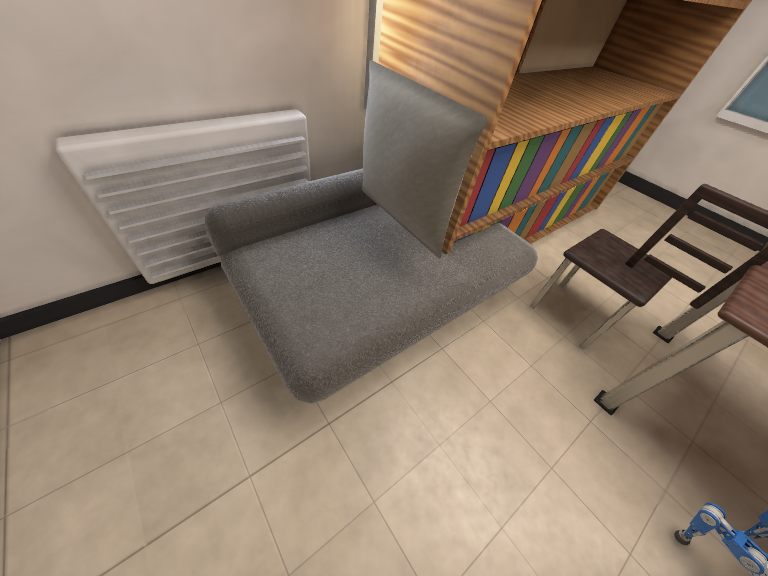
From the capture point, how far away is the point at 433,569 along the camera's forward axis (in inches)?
42.94

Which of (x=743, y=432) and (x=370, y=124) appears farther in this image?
(x=743, y=432)

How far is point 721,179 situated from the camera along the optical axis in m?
2.808

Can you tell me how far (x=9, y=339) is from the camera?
58.05 inches

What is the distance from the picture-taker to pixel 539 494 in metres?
1.284

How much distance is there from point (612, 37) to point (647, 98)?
0.821 metres

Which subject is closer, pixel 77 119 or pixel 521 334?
pixel 77 119

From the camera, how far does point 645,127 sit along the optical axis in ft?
7.811

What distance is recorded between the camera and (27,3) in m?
0.939

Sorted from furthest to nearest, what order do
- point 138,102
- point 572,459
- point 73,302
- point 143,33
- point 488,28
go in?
point 73,302, point 572,459, point 138,102, point 143,33, point 488,28

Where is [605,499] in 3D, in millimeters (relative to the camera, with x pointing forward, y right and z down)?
(1299, 951, 908)

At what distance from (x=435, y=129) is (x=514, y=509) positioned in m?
1.513

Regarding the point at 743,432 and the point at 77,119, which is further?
the point at 743,432

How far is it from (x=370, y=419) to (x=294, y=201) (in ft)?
3.729

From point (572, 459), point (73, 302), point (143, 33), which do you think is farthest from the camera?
point (73, 302)

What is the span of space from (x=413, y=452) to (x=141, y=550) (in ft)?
3.362

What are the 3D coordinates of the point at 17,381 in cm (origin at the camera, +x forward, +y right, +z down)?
(135.3, -163.9, 41.8)

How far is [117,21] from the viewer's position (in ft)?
3.498

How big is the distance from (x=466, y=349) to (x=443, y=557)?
3.018 ft

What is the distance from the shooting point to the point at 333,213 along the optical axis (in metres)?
1.717

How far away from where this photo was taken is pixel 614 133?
6.811ft

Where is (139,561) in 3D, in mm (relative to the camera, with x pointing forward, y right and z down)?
(1023, -827, 925)

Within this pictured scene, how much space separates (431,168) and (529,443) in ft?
4.298
